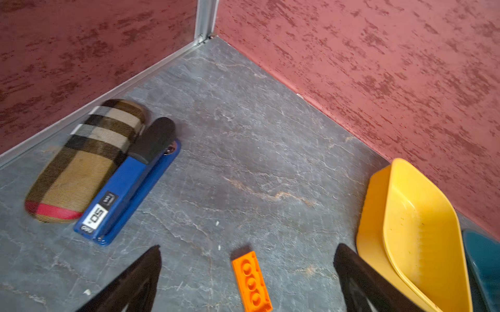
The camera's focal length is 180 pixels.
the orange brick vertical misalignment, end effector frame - down: 5.8 inches
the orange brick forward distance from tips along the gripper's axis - 2.8 inches
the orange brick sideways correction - right: 0.3 inches
